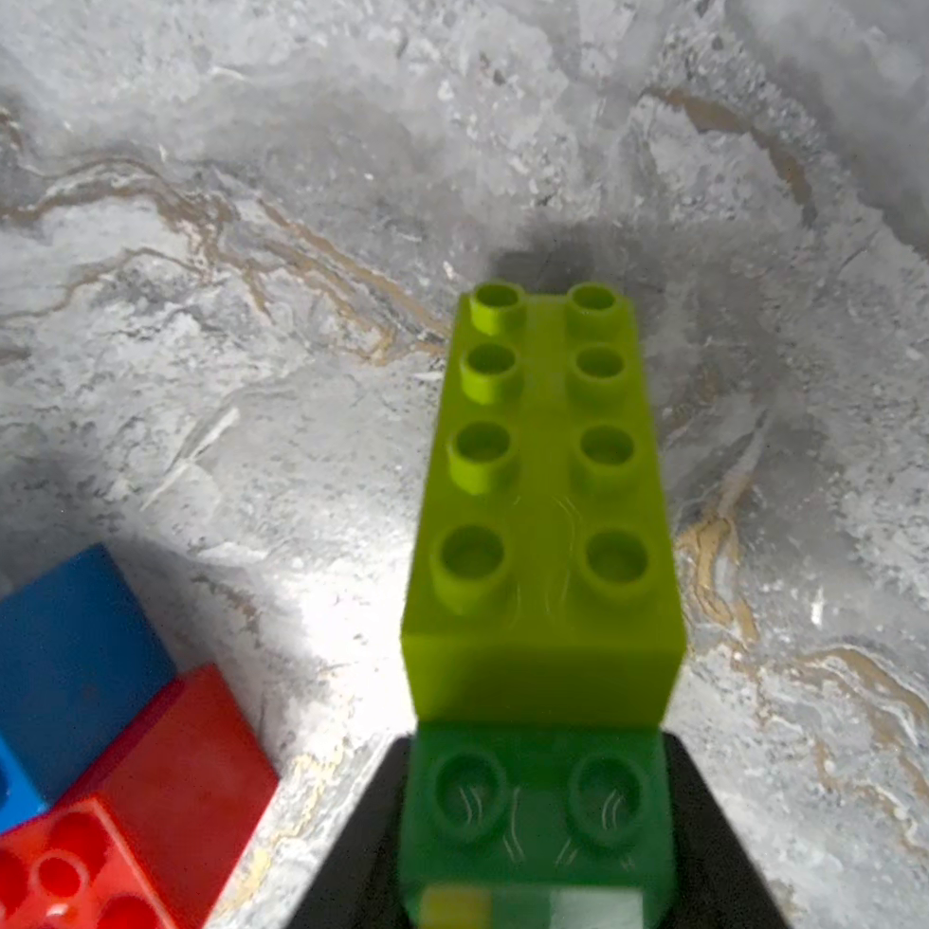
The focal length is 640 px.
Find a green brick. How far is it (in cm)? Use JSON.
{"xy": [544, 636], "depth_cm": 6.9}
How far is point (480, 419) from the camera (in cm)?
8.5
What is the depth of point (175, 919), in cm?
10.8
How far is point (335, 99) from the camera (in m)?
0.121
